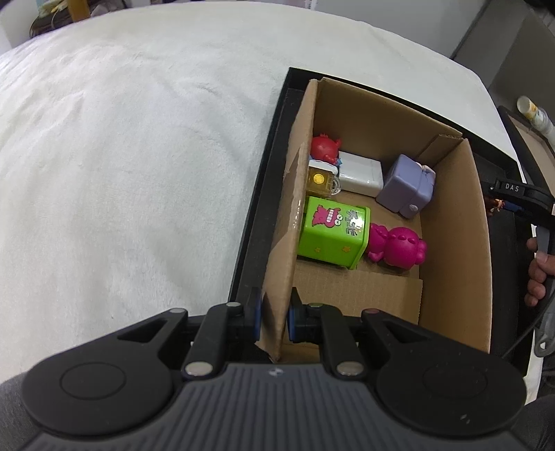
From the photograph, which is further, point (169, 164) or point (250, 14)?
point (250, 14)

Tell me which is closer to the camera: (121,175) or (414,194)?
(414,194)

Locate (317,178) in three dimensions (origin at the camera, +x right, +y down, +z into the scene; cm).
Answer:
(3.3, -4.1, 19.2)

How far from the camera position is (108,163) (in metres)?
0.22

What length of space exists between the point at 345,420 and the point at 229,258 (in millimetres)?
165

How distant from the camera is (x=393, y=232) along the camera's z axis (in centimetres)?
18.5

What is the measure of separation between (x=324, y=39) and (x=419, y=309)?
42.0cm

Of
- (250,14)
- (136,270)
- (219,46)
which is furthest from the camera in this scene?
(250,14)

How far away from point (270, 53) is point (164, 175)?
23.9 centimetres

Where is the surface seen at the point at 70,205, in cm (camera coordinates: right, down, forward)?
(-20.4, -2.7, 19.7)

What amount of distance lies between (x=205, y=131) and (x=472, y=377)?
0.27 meters

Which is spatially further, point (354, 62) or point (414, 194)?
point (354, 62)

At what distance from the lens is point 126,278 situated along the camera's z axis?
0.602ft

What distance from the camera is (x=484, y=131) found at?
0.32 metres

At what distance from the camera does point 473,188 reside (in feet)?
0.48

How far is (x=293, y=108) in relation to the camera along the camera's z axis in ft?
0.86

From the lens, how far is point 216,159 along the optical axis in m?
0.23

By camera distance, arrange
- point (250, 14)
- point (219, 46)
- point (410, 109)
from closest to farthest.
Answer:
point (410, 109) → point (219, 46) → point (250, 14)

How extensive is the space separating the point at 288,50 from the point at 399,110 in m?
0.24

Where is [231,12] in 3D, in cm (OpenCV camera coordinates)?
(-8.1, -41.6, 35.1)

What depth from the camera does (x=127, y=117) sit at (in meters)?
0.24

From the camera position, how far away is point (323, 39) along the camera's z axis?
13.33 inches

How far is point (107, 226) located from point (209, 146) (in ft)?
0.40
